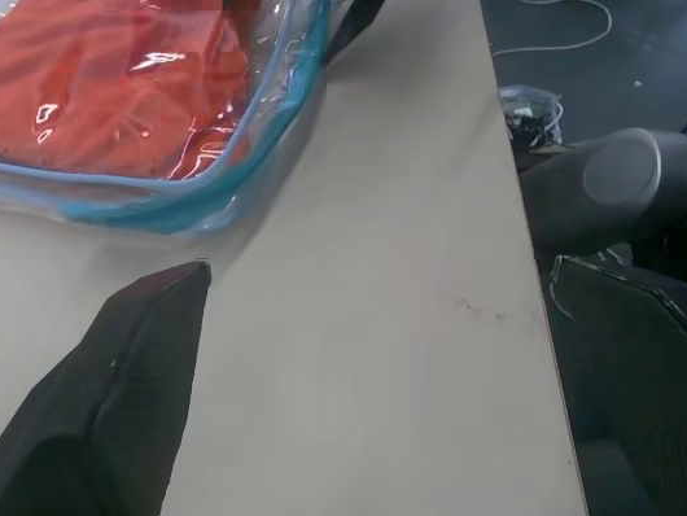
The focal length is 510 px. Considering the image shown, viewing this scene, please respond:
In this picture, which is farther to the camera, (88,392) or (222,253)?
(222,253)

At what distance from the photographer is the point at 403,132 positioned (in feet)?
0.957

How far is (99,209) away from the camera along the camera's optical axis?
23.3cm

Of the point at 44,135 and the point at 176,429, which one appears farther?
the point at 44,135

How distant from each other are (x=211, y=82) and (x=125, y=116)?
0.048 m

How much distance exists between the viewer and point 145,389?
67mm

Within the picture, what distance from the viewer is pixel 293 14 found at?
28.7 cm

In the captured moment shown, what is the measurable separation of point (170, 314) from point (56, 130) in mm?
219

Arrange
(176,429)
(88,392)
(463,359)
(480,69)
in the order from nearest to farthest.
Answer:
(88,392)
(176,429)
(463,359)
(480,69)

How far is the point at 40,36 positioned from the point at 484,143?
25.3 centimetres

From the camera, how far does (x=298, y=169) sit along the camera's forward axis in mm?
280

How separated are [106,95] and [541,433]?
260 mm

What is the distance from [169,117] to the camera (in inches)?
9.86

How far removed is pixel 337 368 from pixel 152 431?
0.166 metres

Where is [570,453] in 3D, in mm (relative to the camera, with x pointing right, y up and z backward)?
(94, -81, -216)

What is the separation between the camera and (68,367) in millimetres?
63

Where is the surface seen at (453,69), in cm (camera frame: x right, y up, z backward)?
(6.7, 11.7, -31.3)

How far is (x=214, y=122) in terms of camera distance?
0.843 feet

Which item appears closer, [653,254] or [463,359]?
[463,359]

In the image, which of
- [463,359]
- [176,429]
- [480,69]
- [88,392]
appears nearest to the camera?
[88,392]

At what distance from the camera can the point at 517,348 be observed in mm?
236

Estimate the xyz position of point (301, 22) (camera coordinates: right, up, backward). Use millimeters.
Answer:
(-24, 135, -288)
